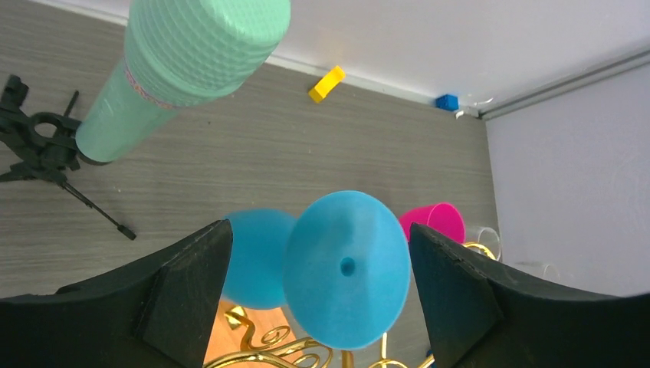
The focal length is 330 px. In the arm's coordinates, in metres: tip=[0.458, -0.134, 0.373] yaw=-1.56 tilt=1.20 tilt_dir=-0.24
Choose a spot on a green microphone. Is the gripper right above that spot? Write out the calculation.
Green microphone: pixel (176, 69)
Spot straight below the gripper: (308, 227)
Offset right in the image ≈ -0.067 m
Offset up in the image ≈ 0.046 m
Image right, in the arm's axes = (cos(yaw), sin(yaw)) = (cos(-1.56), sin(-1.56)) = (0.011, -1.000)
Image up, in the arm's axes = (-sin(yaw), cos(yaw)) = (1.000, 0.011)
Move = offset right × image right + offset up × image up = -0.067 × (0.011, -1.000) + 0.046 × (1.000, 0.011) = (0.045, 0.068) m
Goal = tip + move = (0.458, -0.134) + (0.045, 0.068) = (0.503, -0.066) m
Length of the move = √(0.045² + 0.068²) = 0.082 m
Lined up (within 0.02 m)? 0.082 ≥ 0.02, so no
